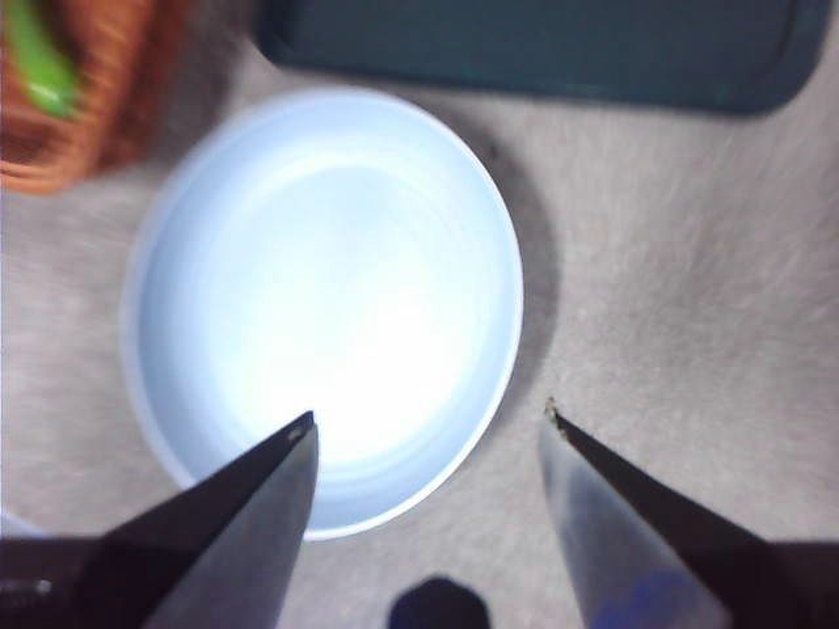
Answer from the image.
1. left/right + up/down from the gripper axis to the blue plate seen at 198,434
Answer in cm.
To center the blue plate seen at 198,434 on the tool axis, the gripper moves 11.9 cm left and 9.5 cm down.
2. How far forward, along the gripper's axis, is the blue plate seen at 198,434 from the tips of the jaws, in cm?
About 15.5 cm, forward only.
